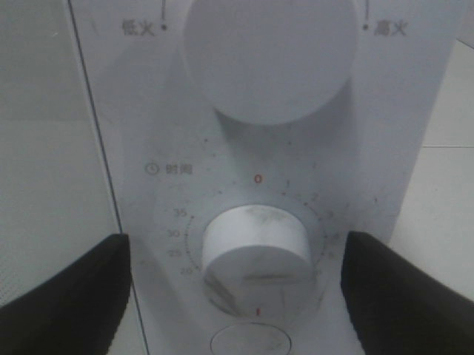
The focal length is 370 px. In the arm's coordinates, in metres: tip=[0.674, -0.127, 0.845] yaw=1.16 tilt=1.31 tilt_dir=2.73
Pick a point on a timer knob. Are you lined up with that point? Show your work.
Timer knob: pixel (255, 254)
Going straight down, the gripper lands at: (237, 259)
Offset right in the image ≈ 0.005 m
Offset up in the image ≈ -0.007 m
Image right, in the arm's axes = (cos(yaw), sin(yaw)) = (cos(1.16), sin(1.16)) = (0.399, 0.917)
Image up, in the arm's axes = (-sin(yaw), cos(yaw)) = (-0.917, 0.399)
Move = offset right · image right + offset up · image up = 0.005 · (0.399, 0.917) + (-0.007) · (-0.917, 0.399) = (0.008, 0.002) m
Target = tip + move = (0.674, -0.127) + (0.008, 0.002) = (0.682, -0.125) m
Length of the move = √(0.008² + 0.002²) = 0.008 m
Lined up (within 0.02 m)? 0.008 < 0.02, so yes
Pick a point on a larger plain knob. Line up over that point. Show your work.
Larger plain knob: pixel (271, 55)
Going straight down, the gripper lands at: (237, 259)
Offset right in the image ≈ 0.004 m
Offset up in the image ≈ -0.004 m
Image right, in the arm's axes = (cos(yaw), sin(yaw)) = (cos(1.16), sin(1.16)) = (0.399, 0.917)
Image up, in the arm's axes = (-sin(yaw), cos(yaw)) = (-0.917, 0.399)
Move = offset right · image right + offset up · image up = 0.004 · (0.399, 0.917) + (-0.004) · (-0.917, 0.399) = (0.005, 0.002) m
Target = tip + move = (0.674, -0.127) + (0.005, 0.002) = (0.679, -0.125) m
Length of the move = √(0.005² + 0.002²) = 0.005 m
Lined up before the move (within 0.02 m)? 0.005 < 0.02, so yes
